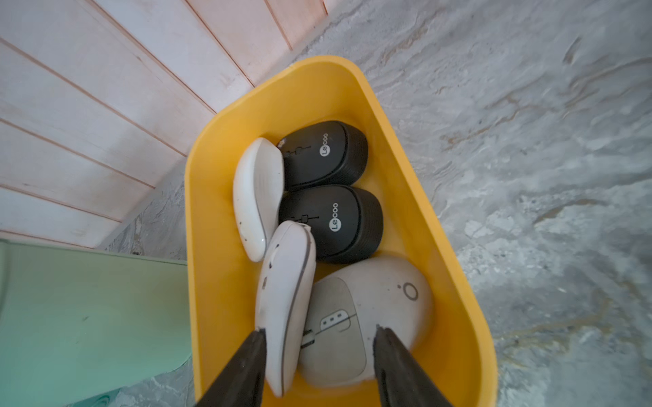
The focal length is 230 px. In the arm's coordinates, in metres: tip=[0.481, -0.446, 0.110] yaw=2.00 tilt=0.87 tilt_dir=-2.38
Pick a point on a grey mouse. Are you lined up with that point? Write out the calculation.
Grey mouse: at (381, 303)
Going straight down, the gripper lands at: (346, 325)
Error right in the picture ≈ 0.020 m
Error up in the picture ≈ 0.011 m
Picture right, in the arm's axes = (cos(yaw), sin(yaw)) = (cos(2.00), sin(2.00)) = (-0.416, 0.909)
Picture up, in the arm's axes = (-sin(yaw), cos(yaw)) = (-0.909, -0.416)
Move = error right × picture right + error up × picture up = 0.020 × (-0.416, 0.909) + 0.011 × (-0.909, -0.416) = (-0.018, 0.014) m
Target = tip + move = (0.481, -0.446) + (-0.018, 0.014) = (0.463, -0.432) m
Distance to move = √((-0.018)² + 0.014²) = 0.023 m
Lined up (within 0.02 m)? 0.023 ≥ 0.02, so no
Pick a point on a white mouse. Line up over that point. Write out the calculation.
White mouse: at (286, 299)
Going straight down, the gripper lands at: (346, 325)
Error right in the picture ≈ -0.027 m
Error up in the picture ≈ 0.012 m
Picture right, in the arm's axes = (cos(yaw), sin(yaw)) = (cos(2.00), sin(2.00)) = (-0.416, 0.909)
Picture up, in the arm's axes = (-sin(yaw), cos(yaw)) = (-0.909, -0.416)
Move = error right × picture right + error up × picture up = -0.027 × (-0.416, 0.909) + 0.012 × (-0.909, -0.416) = (0.000, -0.030) m
Target = tip + move = (0.481, -0.446) + (0.000, -0.030) = (0.481, -0.476) m
Distance to move = √(0.000² + (-0.030)²) = 0.030 m
Lined up already (within 0.02 m)? 0.030 ≥ 0.02, so no
